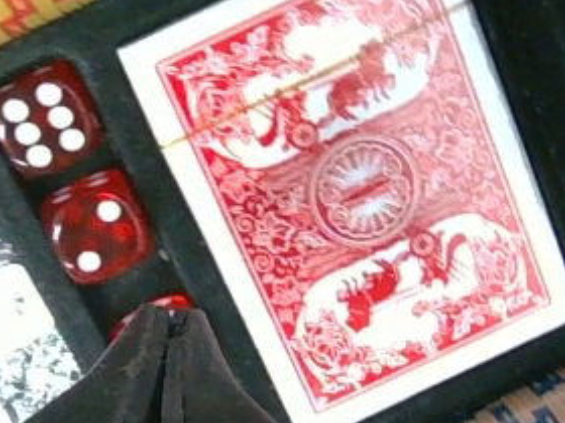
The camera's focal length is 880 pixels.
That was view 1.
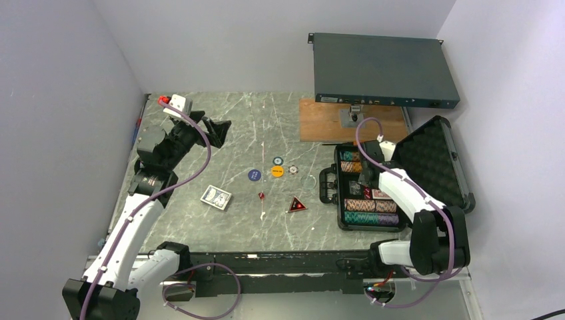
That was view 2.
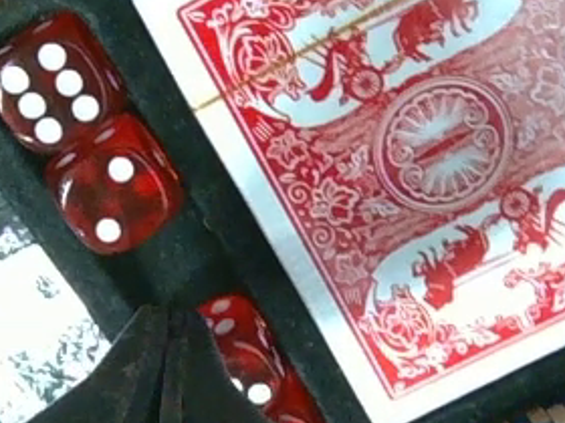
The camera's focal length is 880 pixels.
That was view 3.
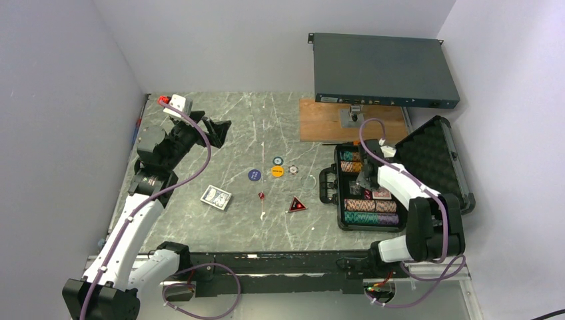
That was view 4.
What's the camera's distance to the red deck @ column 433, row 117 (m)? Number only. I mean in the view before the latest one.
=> 0.142
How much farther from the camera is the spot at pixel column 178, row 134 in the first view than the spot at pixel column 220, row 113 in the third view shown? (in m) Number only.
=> 0.027
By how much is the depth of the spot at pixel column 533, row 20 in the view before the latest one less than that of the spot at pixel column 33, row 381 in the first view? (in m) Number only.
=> 0.047
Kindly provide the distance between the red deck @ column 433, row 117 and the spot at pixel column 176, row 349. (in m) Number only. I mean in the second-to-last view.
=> 0.056
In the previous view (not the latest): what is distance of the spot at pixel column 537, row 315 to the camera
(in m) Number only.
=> 0.158
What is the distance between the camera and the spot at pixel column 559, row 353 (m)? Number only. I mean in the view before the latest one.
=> 0.163
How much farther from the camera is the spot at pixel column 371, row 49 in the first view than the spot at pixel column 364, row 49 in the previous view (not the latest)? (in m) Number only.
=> 0.031
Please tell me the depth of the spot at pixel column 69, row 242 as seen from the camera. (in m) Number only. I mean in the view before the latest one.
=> 0.147
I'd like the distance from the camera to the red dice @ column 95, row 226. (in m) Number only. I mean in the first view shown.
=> 0.167
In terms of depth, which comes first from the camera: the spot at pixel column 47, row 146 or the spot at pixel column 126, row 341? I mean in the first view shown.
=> spot at pixel column 126, row 341
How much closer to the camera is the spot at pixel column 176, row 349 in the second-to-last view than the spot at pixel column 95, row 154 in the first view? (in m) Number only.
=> 0.050
